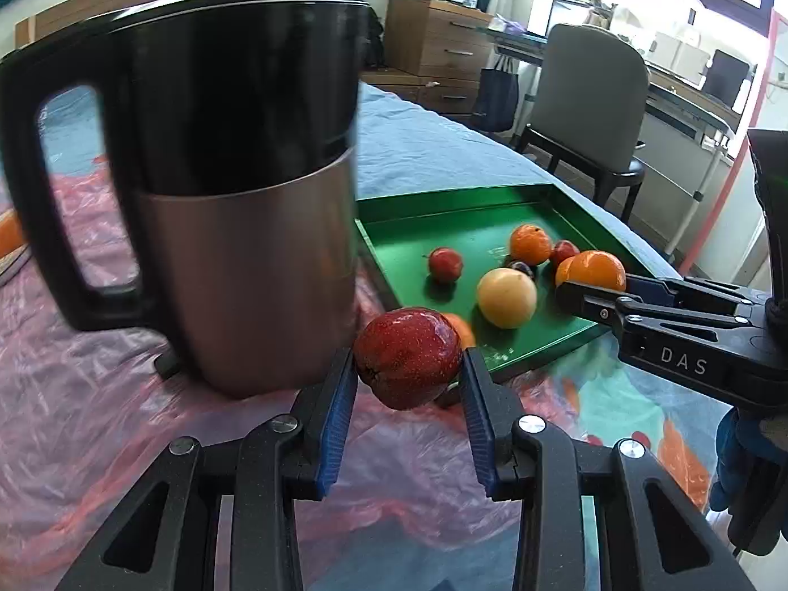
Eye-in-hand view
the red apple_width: 3 cm
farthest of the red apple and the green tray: the green tray
